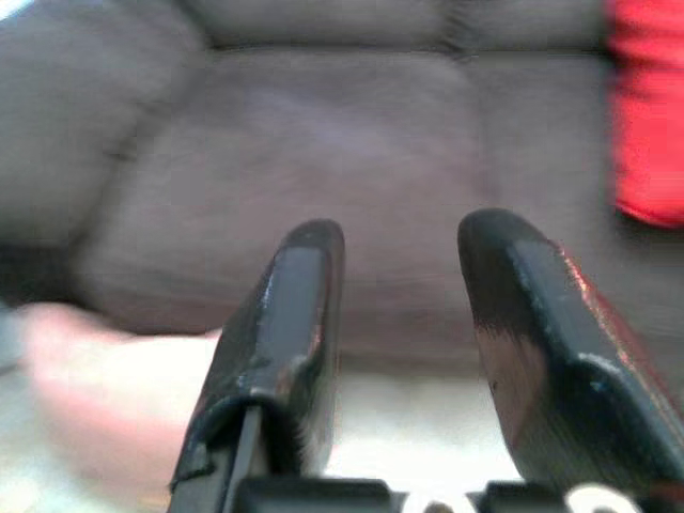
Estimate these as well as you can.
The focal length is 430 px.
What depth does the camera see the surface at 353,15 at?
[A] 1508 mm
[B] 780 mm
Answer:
B
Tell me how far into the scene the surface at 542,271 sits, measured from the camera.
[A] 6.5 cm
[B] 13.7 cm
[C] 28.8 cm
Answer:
A
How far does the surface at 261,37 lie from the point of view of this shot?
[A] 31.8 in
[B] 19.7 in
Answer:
A
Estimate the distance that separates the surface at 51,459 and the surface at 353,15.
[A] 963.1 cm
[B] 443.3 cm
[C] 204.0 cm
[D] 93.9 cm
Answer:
D
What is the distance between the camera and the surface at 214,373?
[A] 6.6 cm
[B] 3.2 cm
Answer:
A
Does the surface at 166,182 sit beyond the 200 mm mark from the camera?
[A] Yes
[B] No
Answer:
A
